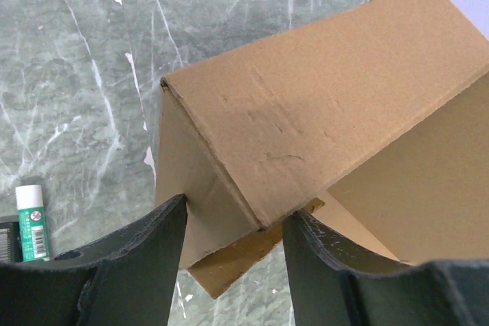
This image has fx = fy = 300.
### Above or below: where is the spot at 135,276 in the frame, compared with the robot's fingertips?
Below.

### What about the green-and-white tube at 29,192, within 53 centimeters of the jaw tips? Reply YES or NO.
YES.

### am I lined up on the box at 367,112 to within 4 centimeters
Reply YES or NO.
NO.

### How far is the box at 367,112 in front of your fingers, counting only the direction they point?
Roughly 2.1 centimeters.

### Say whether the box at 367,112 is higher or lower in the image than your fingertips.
Higher.

